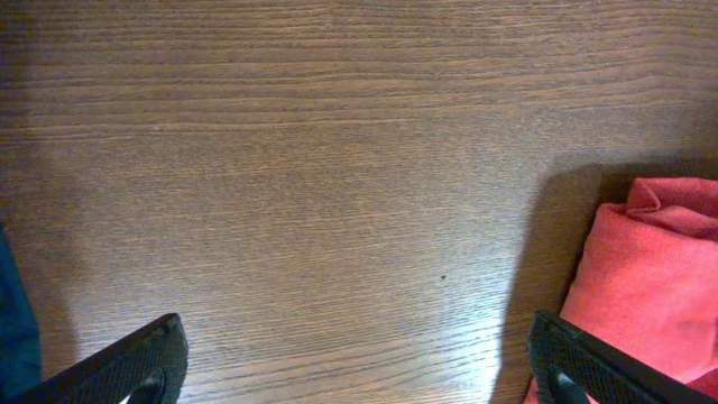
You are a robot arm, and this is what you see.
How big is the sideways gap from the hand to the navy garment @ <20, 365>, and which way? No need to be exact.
Best guess: 18 centimetres to the left.
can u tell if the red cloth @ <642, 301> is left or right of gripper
Going by the photo, right.
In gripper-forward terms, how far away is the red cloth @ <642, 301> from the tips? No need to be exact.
9 centimetres along the approach axis.
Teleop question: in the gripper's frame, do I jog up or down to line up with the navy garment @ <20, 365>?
Move down.
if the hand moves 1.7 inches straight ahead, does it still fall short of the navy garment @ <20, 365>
yes
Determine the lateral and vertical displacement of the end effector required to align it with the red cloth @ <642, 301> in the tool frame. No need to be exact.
Move 16 centimetres to the right and 6 centimetres down.
